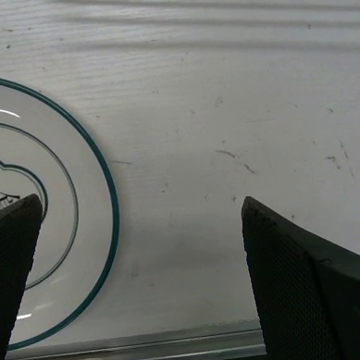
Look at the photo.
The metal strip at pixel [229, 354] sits 30cm from the camera.
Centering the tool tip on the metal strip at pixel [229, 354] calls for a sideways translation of 7cm to the right.
